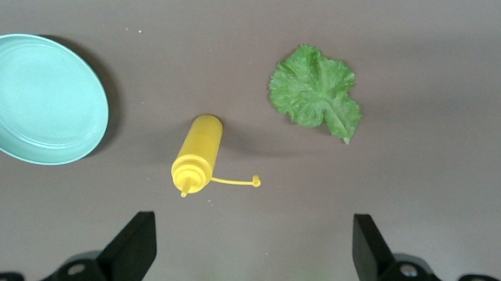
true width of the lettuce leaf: 15 cm
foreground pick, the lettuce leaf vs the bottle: the bottle
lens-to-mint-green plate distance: 50 cm
